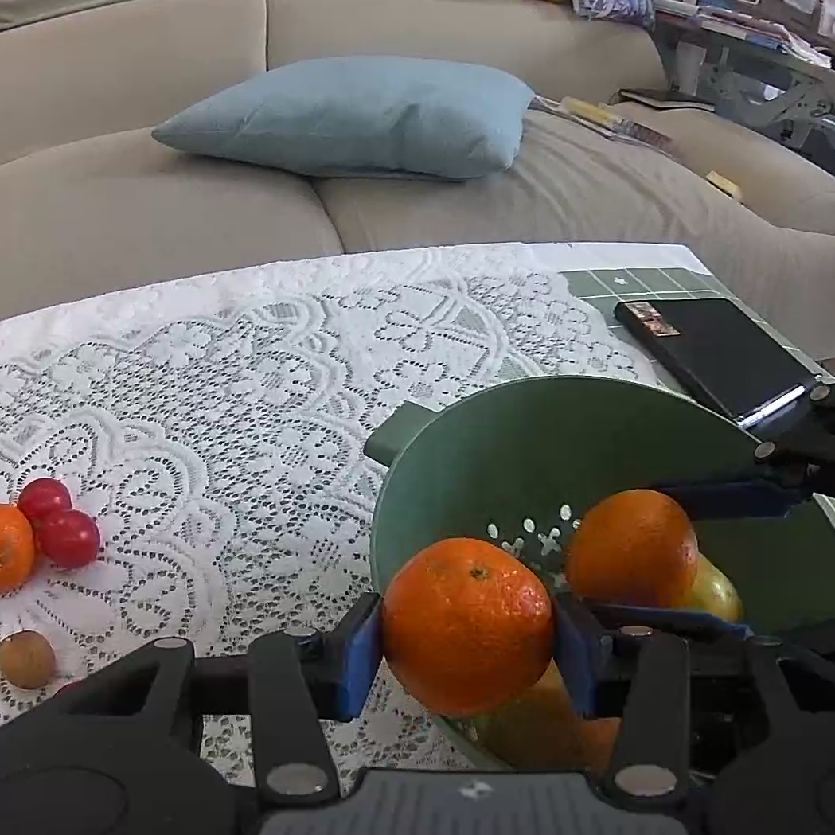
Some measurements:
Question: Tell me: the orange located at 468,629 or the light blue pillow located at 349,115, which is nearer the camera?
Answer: the orange

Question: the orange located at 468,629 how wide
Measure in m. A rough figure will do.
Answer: 0.04 m

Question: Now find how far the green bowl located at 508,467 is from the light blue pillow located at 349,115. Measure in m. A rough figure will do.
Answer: 0.53 m

